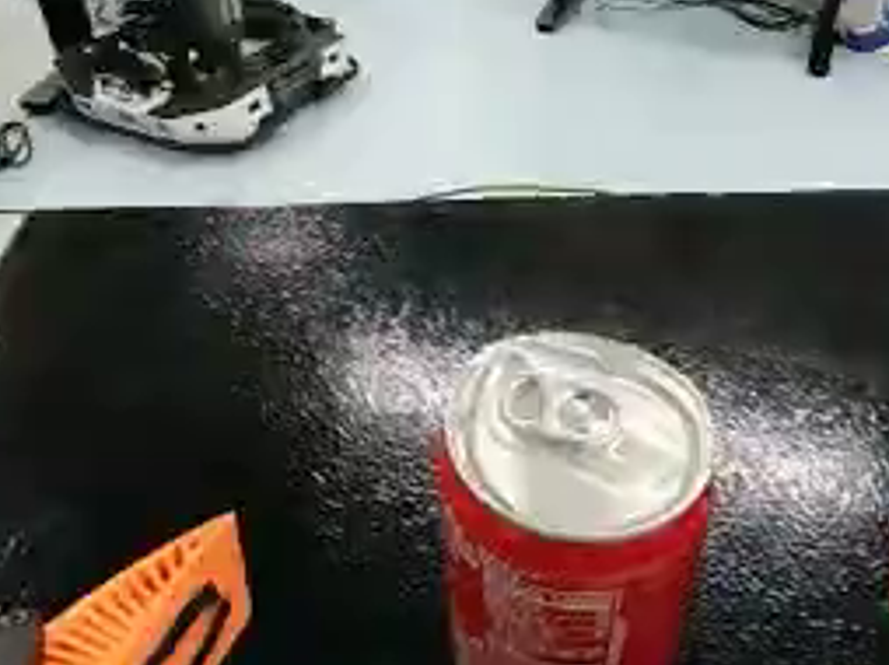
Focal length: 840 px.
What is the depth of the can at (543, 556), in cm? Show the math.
True size ~ 5.5 cm
Edges: (442, 556), (701, 556)
Size in the image = 701 - 442 = 259 px
Distance = focal length * true size / size in the image = 840 * 5.5 / 259 = 17.8 cm
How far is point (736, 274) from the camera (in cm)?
38.5
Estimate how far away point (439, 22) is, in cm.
272.3
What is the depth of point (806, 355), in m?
0.345
